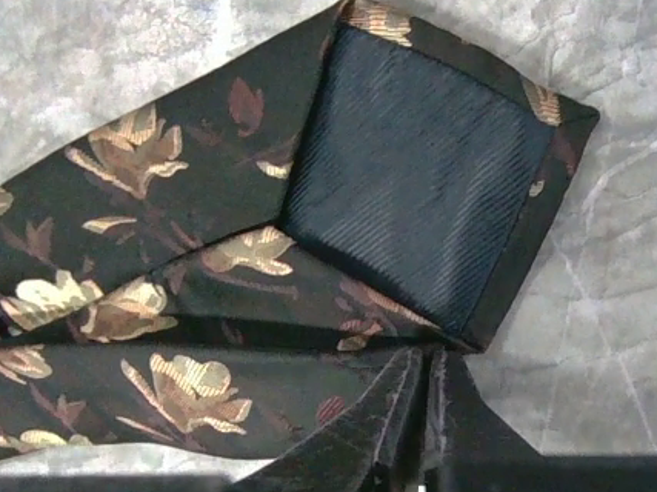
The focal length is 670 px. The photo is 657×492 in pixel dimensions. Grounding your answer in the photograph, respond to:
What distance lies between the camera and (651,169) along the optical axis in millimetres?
127

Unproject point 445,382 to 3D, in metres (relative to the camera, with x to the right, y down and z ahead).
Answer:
(0.021, 0.024, 0.115)

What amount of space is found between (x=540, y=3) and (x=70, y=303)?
140 millimetres

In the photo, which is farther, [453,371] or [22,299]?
[22,299]

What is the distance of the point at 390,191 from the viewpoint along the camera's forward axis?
0.474ft

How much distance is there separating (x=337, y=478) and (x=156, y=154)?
0.369 feet

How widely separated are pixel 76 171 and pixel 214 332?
0.05 m

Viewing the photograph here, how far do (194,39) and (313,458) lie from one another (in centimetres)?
11.7

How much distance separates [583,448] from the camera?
0.461 feet

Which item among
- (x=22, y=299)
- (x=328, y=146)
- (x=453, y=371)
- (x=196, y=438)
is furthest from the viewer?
(x=22, y=299)

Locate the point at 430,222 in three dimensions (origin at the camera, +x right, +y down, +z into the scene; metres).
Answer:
(0.022, -0.005, 0.141)

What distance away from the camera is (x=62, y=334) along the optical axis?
0.19m

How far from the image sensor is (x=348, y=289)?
149mm

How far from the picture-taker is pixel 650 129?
126 mm

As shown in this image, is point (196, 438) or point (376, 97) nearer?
point (376, 97)

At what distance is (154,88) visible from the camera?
0.575ft

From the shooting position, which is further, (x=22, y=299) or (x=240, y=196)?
(x=22, y=299)

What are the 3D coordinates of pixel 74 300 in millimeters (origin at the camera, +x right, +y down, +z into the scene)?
(-65, 15, 190)

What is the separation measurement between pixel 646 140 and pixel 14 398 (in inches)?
6.61

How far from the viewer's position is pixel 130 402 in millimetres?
174

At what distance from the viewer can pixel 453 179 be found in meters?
0.14

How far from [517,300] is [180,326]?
0.08m

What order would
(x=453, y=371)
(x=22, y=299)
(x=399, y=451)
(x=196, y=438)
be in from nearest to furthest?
(x=399, y=451) < (x=453, y=371) < (x=196, y=438) < (x=22, y=299)
